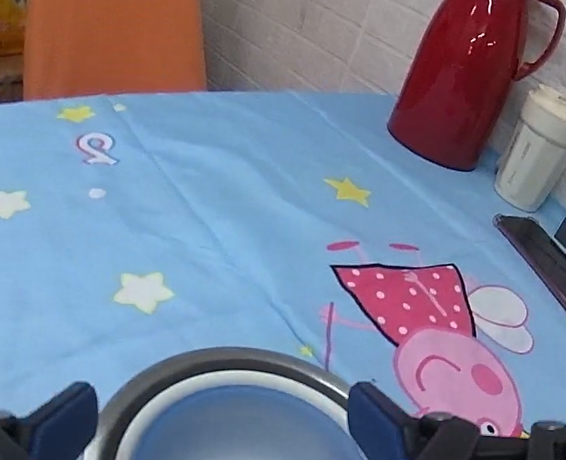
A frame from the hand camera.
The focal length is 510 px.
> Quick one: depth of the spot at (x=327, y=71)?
93.6 cm.
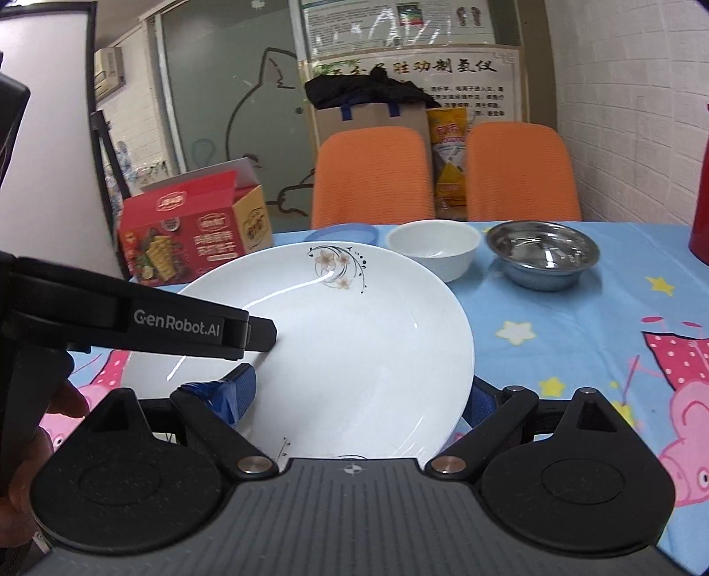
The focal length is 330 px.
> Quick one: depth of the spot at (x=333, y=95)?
108.9 cm.
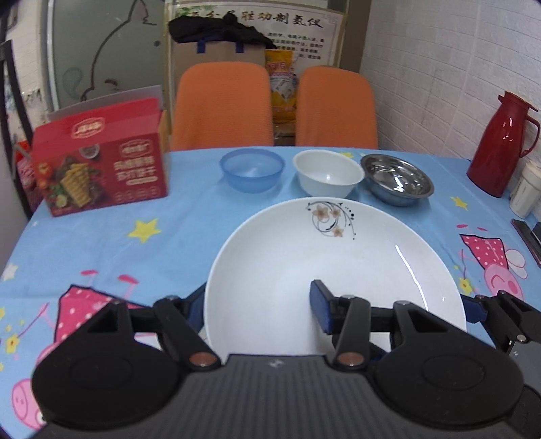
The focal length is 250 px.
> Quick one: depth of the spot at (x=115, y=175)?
31.0 cm.
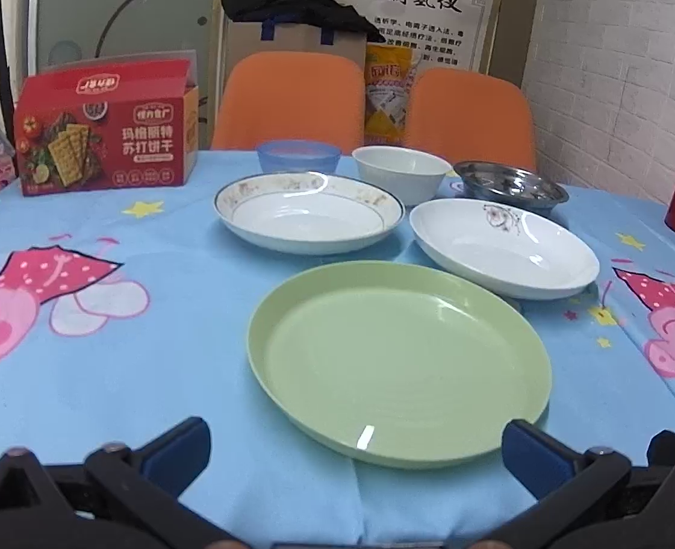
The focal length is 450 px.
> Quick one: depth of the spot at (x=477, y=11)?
132.0 cm.
